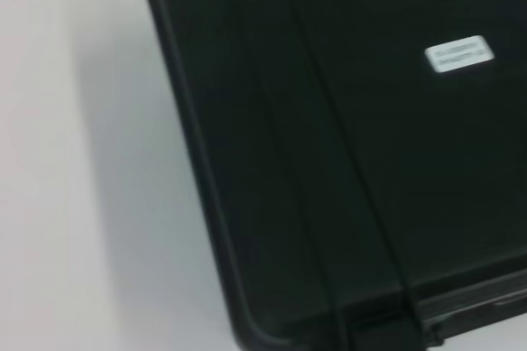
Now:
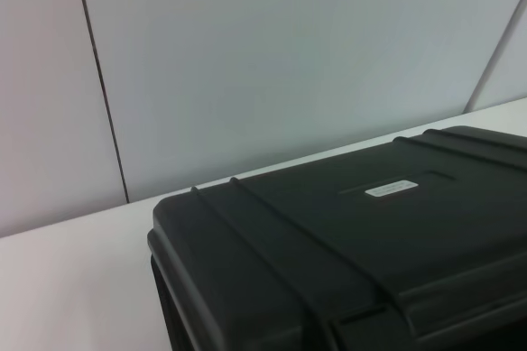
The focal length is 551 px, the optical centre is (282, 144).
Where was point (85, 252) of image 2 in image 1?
[82, 13]
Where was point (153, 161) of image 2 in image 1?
out of view
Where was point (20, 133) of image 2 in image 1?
out of view
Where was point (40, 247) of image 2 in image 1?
[29, 5]
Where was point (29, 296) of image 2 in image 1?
[16, 55]
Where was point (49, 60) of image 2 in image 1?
out of view
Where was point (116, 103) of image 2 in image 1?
out of view
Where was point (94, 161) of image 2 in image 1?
out of view
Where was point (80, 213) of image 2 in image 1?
out of view
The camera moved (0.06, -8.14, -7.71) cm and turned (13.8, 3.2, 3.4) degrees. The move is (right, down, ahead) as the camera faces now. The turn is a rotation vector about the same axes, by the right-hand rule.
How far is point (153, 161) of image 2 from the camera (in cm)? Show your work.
Match in image 1: out of view, so can't triangulate
Estimated depth ≈ 50.6 cm
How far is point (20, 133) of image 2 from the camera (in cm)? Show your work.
Match in image 1: out of view, so can't triangulate
Estimated depth ≈ 42.4 cm
